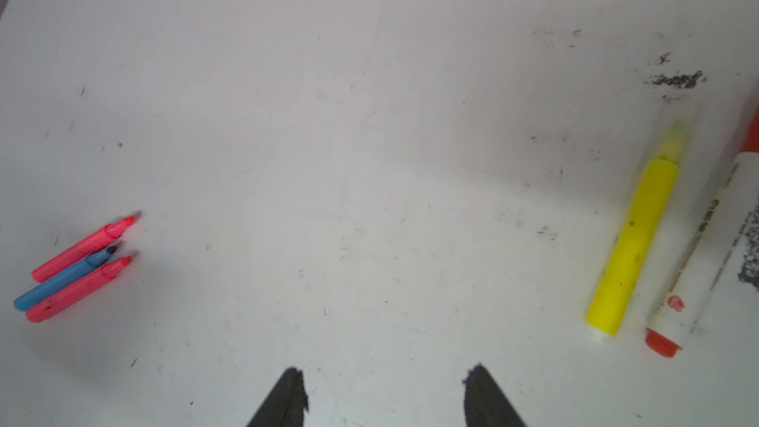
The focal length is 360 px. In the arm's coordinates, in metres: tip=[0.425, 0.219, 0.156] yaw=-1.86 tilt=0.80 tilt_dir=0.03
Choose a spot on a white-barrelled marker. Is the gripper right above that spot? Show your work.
White-barrelled marker: at (715, 223)
Spot straight below the gripper: (454, 329)
Gap right in the picture ≈ 0.138 m
Gap up in the picture ≈ 0.052 m
Picture right, in the arm's axes = (cos(yaw), sin(yaw)) = (cos(-1.86), sin(-1.86)) = (-0.285, -0.958)
Picture up, in the arm's axes = (-sin(yaw), cos(yaw)) = (0.958, -0.285)
Move = gap right × picture right + gap up × picture up = 0.138 × (-0.285, -0.958) + 0.052 × (0.958, -0.285) = (0.010, -0.147) m
Target = tip + move = (0.425, 0.219) + (0.010, -0.147) = (0.435, 0.072) m
Length of the move = √(0.010² + (-0.147)²) = 0.147 m
Lined up (within 0.02 m)? 0.147 ≥ 0.02, so no
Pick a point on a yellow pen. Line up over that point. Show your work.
Yellow pen: at (639, 234)
Spot straight below the gripper: (454, 329)
Gap right in the picture ≈ 0.103 m
Gap up in the picture ≈ 0.049 m
Picture right, in the arm's axes = (cos(yaw), sin(yaw)) = (cos(-1.86), sin(-1.86)) = (-0.285, -0.958)
Picture up, in the arm's axes = (-sin(yaw), cos(yaw)) = (0.958, -0.285)
Move = gap right × picture right + gap up × picture up = 0.103 × (-0.285, -0.958) + 0.049 × (0.958, -0.285) = (0.018, -0.113) m
Target = tip + move = (0.425, 0.219) + (0.018, -0.113) = (0.443, 0.106) m
Length of the move = √(0.018² + (-0.113)²) = 0.114 m
Lined up to begin with (within 0.02 m)? 0.114 ≥ 0.02, so no
